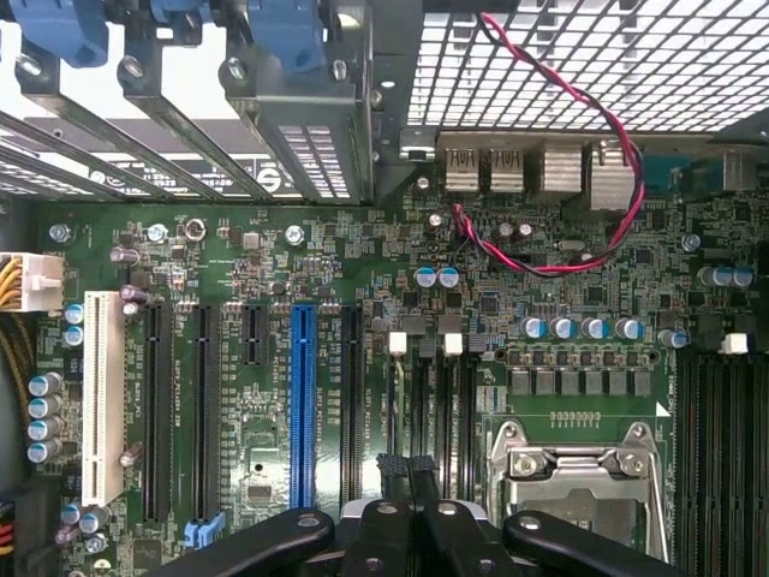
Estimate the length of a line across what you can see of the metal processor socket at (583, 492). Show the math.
Actual size ≈ 7.0 cm
Opposite edges: (500, 492), (662, 492)
Apparent size = 662 − 500 = 162 px
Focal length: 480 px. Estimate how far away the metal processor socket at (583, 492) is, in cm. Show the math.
Distance = focal length × actual size ÷ apparent size = 480 × 7.0 ÷ 162 = 20.7 cm
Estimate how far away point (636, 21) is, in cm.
10.0
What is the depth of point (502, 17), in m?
0.098
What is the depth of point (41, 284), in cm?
18.4
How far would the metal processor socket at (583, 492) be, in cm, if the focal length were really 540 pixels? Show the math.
Distance = focal length × actual size ÷ apparent size = 540 × 7.0 ÷ 162 = 23.3 cm
